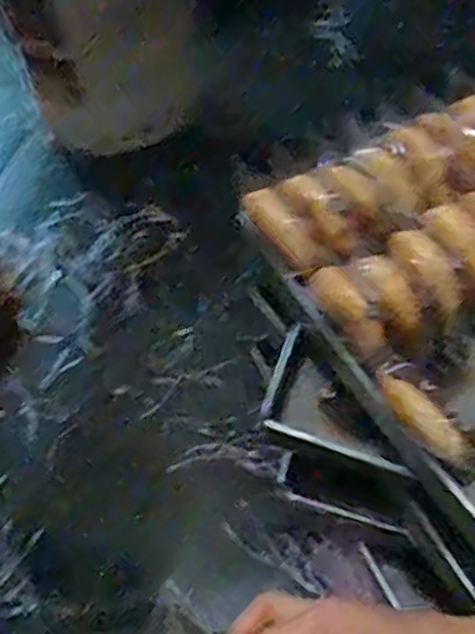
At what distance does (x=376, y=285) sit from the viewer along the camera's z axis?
0.59 metres

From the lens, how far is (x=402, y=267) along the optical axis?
0.59m

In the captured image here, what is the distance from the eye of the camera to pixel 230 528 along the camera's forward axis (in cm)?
83.2

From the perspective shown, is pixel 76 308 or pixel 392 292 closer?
pixel 392 292

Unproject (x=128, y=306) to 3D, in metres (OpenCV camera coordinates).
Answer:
(-0.151, -0.014, 0.975)

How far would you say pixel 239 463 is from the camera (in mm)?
846

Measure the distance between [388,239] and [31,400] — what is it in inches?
19.61

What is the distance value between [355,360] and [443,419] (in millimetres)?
87

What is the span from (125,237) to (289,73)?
31.4 centimetres

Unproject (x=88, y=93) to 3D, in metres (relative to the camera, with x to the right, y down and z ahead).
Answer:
(-0.218, -0.322, 1.045)

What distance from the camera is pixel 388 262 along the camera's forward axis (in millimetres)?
598

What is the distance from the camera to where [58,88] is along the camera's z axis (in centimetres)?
106.6

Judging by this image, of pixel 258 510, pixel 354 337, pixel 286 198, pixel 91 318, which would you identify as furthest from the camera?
pixel 91 318

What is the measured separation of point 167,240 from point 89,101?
242 millimetres

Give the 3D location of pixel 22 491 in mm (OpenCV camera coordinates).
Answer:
(-260, 211, 836)

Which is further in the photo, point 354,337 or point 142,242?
point 142,242

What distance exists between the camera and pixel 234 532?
2.719 feet

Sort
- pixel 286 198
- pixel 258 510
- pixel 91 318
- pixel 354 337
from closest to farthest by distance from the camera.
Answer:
pixel 354 337
pixel 286 198
pixel 258 510
pixel 91 318

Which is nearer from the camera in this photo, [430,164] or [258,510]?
[430,164]

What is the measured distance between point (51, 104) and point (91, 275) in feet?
0.98

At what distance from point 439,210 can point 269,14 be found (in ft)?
1.21

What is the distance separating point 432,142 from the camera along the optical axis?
67.1cm

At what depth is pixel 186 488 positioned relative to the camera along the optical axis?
2.824 ft
